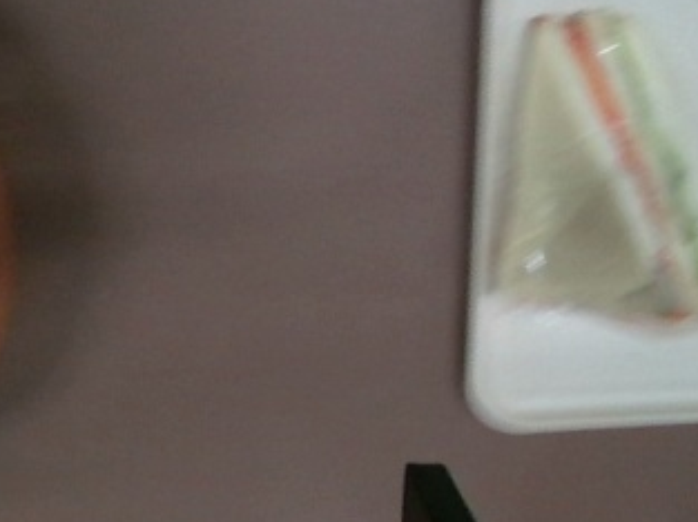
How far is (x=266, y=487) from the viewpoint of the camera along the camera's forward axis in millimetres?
506

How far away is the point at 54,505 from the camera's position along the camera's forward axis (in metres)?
0.492

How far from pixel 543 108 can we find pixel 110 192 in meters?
0.217

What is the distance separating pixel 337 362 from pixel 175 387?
90 millimetres

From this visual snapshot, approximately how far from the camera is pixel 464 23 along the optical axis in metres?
0.416

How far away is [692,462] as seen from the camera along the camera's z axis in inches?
21.16

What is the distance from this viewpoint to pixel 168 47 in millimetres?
399

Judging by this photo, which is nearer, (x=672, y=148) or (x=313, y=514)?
(x=672, y=148)

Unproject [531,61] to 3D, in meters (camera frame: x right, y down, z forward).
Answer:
(0.086, -0.096, 0.424)

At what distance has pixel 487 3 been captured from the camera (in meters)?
0.411

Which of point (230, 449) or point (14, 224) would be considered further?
point (230, 449)

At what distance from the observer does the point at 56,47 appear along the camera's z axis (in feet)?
1.279

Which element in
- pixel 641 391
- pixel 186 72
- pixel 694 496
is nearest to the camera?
pixel 186 72

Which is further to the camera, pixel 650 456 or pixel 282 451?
pixel 650 456

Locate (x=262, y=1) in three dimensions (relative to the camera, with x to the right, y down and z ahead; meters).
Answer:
(-0.041, -0.122, 0.397)

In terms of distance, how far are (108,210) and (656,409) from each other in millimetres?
321

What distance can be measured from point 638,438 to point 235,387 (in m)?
0.232

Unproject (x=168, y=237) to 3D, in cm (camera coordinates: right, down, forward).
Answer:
(-9.3, -1.2, 43.6)

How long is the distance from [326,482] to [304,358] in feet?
0.274

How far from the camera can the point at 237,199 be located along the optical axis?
434 mm

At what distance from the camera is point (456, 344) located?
0.485m

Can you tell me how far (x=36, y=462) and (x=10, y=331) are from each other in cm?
8.5

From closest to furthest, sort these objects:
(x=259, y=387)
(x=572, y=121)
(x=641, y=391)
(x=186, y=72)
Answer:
(x=186, y=72)
(x=572, y=121)
(x=259, y=387)
(x=641, y=391)
